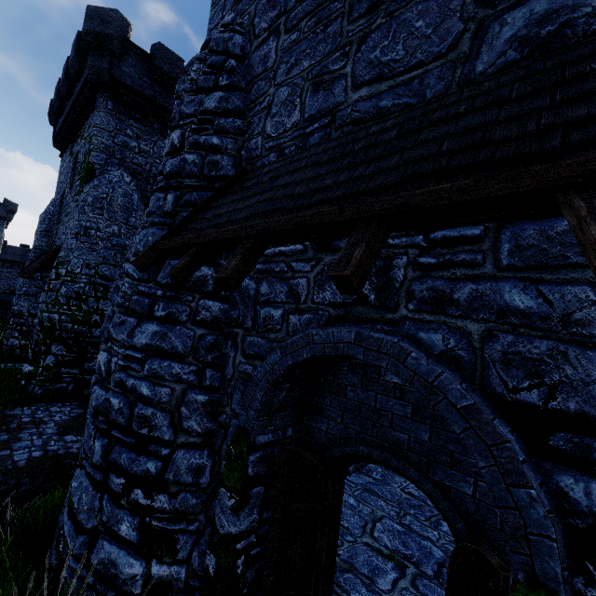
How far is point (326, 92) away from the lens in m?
3.83

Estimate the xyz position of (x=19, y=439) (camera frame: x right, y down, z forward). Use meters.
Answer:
(-7.99, 4.04, 8.54)

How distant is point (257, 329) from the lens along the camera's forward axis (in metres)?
4.17

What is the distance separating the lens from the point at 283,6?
186 inches

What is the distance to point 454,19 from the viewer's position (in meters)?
2.80

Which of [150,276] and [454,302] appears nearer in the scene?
[454,302]

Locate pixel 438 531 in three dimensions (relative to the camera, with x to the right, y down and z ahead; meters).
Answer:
(3.19, 5.31, 6.79)

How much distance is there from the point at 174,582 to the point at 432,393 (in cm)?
440

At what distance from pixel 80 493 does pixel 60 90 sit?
72.2 feet

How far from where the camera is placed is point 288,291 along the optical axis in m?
3.85

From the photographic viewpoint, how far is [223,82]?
5230 mm

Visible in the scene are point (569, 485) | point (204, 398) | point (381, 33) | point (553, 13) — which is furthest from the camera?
point (204, 398)

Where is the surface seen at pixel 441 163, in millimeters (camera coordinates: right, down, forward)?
(926, -866, 1917)

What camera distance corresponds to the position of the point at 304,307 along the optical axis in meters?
3.62

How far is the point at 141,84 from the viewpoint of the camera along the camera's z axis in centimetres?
1459

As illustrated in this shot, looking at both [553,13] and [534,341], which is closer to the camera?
[534,341]

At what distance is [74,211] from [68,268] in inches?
140

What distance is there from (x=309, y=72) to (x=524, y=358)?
4.30 metres

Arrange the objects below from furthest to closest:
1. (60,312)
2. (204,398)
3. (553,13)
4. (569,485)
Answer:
1. (60,312)
2. (204,398)
3. (553,13)
4. (569,485)

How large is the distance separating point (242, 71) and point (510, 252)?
5393 millimetres

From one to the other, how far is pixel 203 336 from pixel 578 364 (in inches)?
168

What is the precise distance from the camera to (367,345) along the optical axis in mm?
2896

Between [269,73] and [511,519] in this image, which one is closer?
[511,519]
